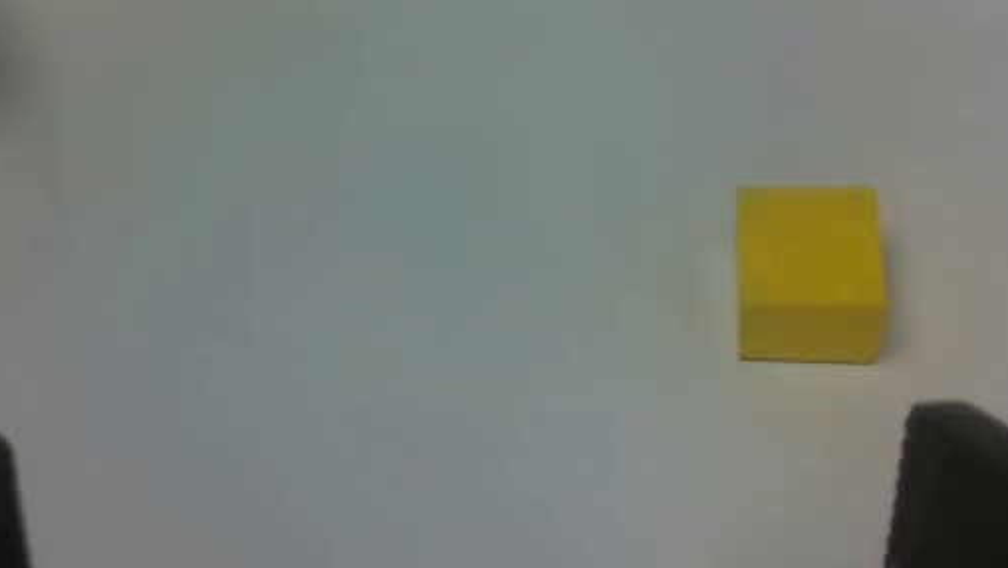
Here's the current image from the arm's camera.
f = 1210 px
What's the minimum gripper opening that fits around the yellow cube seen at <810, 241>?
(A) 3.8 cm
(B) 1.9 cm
(A) 3.8 cm
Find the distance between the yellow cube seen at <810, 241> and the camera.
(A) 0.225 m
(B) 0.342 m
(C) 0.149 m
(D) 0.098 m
(B) 0.342 m
